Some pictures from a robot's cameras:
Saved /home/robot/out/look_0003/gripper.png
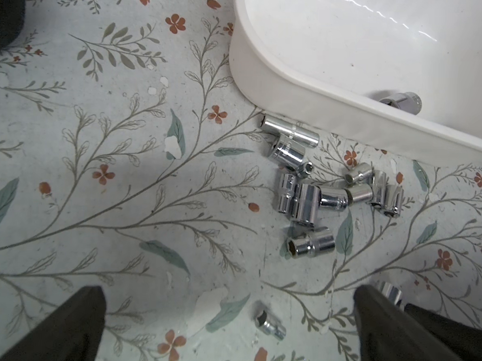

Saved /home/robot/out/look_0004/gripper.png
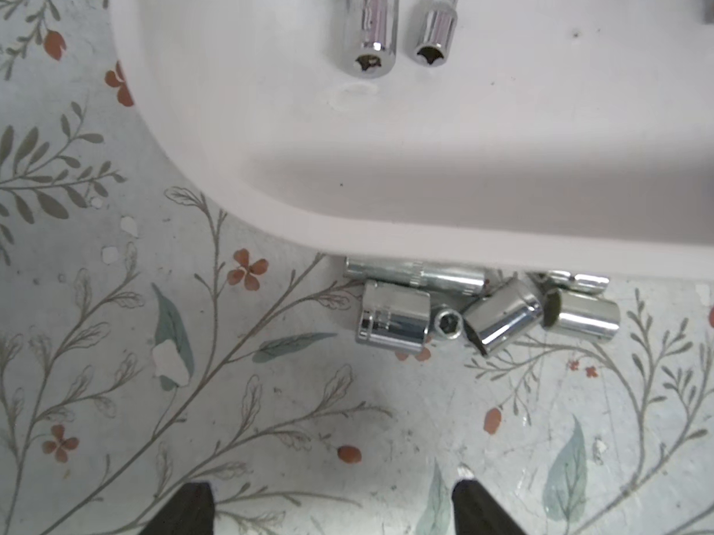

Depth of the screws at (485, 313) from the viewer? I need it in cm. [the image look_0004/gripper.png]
13.1

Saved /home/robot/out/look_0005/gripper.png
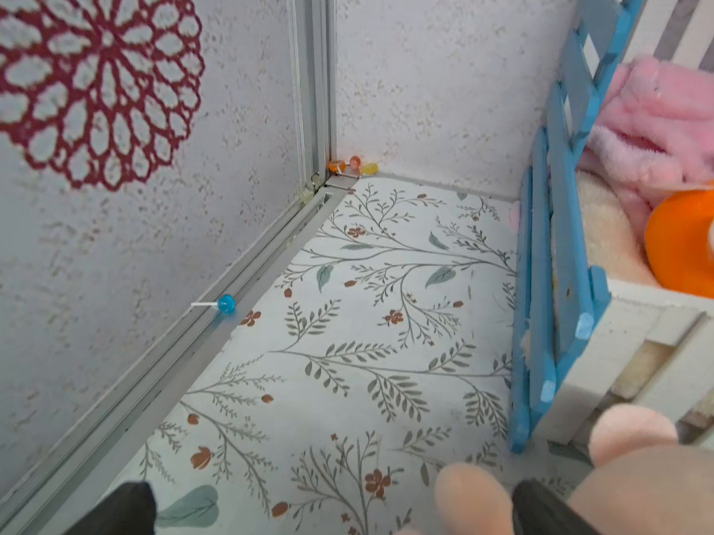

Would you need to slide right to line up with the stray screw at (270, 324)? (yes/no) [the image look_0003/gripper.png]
Yes

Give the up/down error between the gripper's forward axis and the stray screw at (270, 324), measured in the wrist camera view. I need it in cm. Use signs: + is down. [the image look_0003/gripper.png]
7.5

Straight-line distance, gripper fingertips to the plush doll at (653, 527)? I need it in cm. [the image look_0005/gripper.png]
8.3

